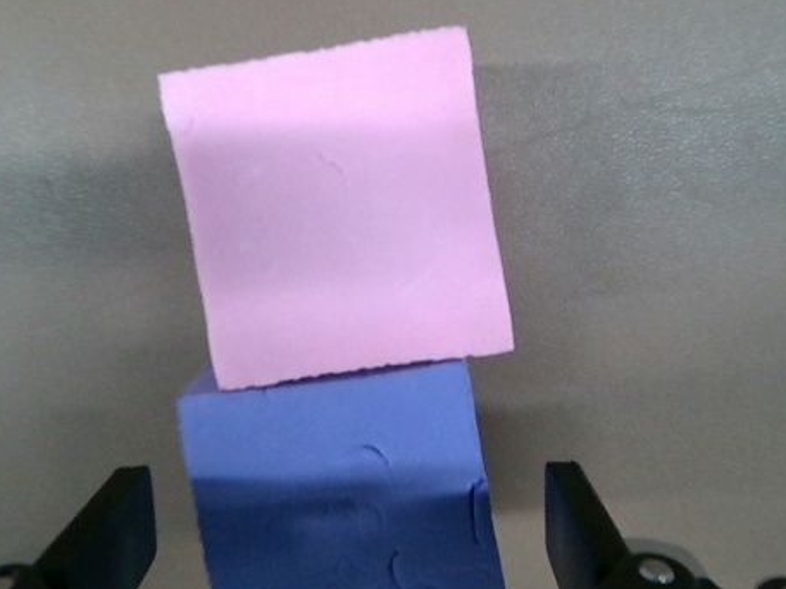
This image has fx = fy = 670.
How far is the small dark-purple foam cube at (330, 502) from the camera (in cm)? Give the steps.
Physical size ≈ 5.7 cm
Edges: (197, 516), (487, 486)
Size in pixels = √((487 − 197)² + (516 − 486)²) = 292 px
Depth = focal length × physical size ÷ size in pixels = 670 × 5.7 ÷ 292 = 13.1 cm
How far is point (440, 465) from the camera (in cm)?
12.7
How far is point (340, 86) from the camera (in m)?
0.121
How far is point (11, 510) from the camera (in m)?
0.195
